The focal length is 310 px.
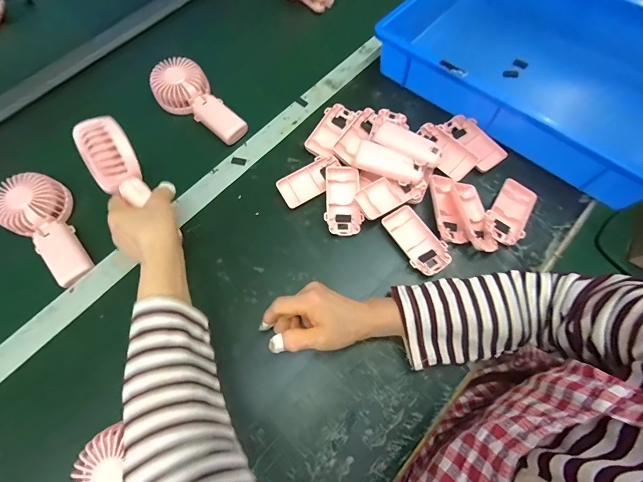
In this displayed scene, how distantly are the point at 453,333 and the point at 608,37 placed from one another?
1.868ft

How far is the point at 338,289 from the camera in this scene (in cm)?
40.5

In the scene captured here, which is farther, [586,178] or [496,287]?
[586,178]

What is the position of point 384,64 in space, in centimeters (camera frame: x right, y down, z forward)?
(10.3, -28.8, 51.3)

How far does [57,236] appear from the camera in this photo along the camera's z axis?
1.420ft

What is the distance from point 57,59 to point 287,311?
33.67 inches

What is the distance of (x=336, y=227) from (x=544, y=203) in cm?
29.0

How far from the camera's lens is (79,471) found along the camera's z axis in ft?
0.997

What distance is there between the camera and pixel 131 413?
0.243m

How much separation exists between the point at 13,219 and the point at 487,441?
0.611 m

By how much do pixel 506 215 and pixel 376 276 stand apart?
0.191 meters

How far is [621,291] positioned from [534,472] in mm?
167

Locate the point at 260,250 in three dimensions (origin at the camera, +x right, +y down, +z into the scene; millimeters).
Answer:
(-83, 13, 426)

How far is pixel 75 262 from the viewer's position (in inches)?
16.83

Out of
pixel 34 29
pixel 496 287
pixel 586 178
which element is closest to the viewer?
pixel 496 287

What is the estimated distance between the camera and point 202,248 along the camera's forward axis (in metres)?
0.432

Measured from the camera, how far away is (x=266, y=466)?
337mm

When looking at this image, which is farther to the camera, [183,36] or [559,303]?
[183,36]

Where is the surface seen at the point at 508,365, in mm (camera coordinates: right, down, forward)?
(243, 161, 407)

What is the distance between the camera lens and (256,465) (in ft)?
1.112

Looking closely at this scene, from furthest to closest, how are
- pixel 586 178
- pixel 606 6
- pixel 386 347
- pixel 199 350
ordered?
pixel 606 6 → pixel 586 178 → pixel 386 347 → pixel 199 350

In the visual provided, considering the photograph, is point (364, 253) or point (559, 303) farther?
point (364, 253)

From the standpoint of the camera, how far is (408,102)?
1.682 ft
